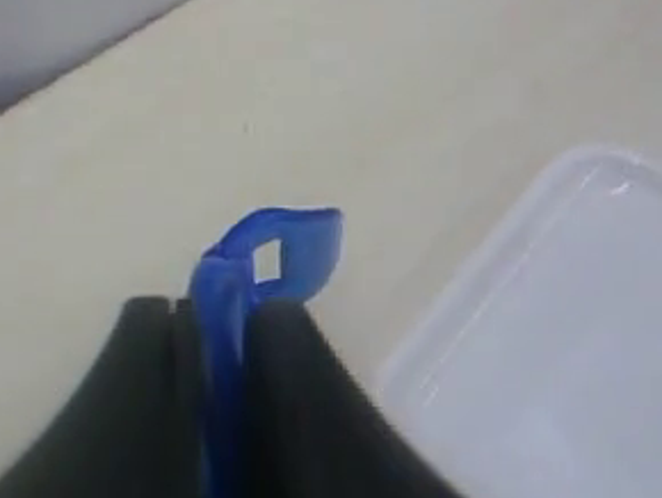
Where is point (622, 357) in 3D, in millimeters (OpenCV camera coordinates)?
(108, 40, 442)

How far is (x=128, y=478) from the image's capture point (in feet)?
0.270

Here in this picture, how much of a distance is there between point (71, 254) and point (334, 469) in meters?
0.381

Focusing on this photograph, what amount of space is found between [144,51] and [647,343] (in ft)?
0.864

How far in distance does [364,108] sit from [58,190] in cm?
14.8

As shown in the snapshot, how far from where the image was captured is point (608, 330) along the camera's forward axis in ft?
1.476

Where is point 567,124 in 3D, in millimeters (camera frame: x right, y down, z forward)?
(109, -58, 530)

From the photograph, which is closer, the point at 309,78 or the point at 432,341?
the point at 432,341

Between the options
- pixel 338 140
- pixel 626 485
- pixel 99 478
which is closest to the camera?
pixel 99 478

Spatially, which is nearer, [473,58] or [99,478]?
[99,478]

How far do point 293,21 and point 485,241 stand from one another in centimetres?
16.8

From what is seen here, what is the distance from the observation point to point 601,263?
47.1cm

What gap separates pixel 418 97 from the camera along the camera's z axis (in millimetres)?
533

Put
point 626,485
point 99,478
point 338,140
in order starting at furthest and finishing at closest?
point 338,140 > point 626,485 > point 99,478

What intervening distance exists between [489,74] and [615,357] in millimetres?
167

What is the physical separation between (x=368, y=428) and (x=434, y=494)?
0.034 ft

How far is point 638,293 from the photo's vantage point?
0.463 meters

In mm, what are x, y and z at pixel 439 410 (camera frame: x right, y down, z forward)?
(38, 57, 419)

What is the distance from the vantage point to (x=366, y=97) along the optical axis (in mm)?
530

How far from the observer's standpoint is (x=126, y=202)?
47.2 centimetres

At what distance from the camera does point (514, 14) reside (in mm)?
583

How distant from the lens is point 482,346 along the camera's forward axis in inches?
17.30

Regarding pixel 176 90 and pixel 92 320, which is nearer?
pixel 92 320
